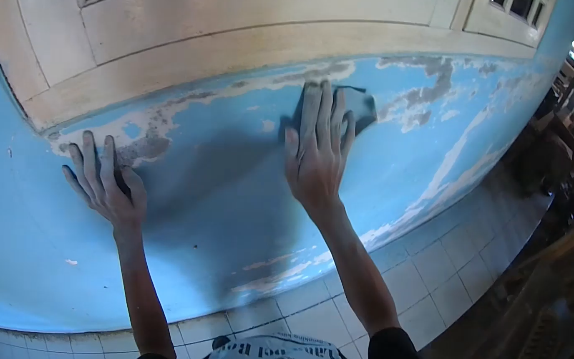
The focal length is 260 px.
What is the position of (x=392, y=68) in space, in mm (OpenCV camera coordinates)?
(149, -154, 314)

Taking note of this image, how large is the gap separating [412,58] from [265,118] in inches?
9.11

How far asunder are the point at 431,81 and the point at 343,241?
0.309m

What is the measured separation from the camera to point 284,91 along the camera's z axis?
0.939 ft

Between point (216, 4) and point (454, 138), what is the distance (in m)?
0.716

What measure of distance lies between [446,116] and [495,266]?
73.20 inches

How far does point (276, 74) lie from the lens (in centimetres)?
26.1

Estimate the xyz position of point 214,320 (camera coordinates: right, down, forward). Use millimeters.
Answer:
(-418, 821, 1287)

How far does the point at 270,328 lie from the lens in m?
1.236

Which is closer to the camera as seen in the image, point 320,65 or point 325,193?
point 320,65

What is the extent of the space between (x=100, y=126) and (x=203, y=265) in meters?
0.509

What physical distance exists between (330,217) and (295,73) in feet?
0.644

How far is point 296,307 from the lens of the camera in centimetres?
135.6

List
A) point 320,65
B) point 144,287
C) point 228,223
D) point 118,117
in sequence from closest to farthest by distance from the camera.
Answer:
point 118,117, point 320,65, point 144,287, point 228,223

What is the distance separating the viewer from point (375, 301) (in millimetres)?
348

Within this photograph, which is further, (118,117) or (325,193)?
(325,193)

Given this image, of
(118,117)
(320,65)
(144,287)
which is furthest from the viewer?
(144,287)

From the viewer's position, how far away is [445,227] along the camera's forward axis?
5.516 feet

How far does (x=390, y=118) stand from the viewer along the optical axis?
0.418 meters

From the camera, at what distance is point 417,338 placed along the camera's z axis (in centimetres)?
113.7

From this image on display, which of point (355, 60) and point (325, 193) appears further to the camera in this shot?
point (325, 193)

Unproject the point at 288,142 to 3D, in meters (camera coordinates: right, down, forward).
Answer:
(0.002, -0.044, 0.308)

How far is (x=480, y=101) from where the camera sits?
52.7cm
